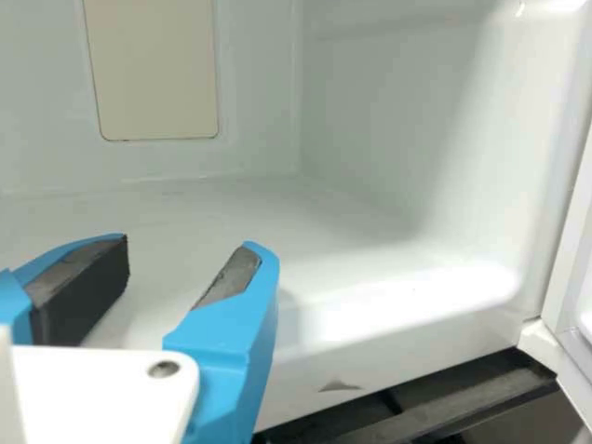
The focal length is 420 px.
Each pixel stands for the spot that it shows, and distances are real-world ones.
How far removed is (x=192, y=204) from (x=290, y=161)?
0.143 metres

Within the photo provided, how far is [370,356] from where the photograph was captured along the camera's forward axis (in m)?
0.181

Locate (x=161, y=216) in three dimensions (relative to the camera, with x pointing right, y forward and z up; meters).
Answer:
(-0.095, 0.296, 0.004)

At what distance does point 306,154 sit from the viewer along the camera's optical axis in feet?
1.389

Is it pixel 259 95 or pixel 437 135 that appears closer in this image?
pixel 437 135

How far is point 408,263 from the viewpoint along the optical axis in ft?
0.781

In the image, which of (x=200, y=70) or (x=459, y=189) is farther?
(x=200, y=70)

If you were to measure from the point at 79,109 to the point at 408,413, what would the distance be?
328 millimetres

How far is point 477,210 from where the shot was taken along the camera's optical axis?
8.96 inches

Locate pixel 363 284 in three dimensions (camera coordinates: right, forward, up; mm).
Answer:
(35, 216, -32)

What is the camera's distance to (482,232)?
226 mm

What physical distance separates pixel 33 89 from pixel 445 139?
30.7cm

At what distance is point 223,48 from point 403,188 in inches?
8.49

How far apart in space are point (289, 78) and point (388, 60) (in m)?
0.144

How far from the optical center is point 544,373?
0.216 meters

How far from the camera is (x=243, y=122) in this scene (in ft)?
1.350

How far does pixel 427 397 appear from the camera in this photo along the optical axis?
0.203 meters

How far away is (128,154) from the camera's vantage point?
376mm

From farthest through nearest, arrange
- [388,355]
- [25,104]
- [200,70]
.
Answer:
[200,70] → [25,104] → [388,355]

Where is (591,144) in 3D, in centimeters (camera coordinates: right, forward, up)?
(12.6, 17.9, 3.3)

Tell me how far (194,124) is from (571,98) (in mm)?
307

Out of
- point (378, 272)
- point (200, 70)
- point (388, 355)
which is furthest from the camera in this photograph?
point (200, 70)

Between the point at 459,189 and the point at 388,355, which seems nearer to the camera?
the point at 388,355
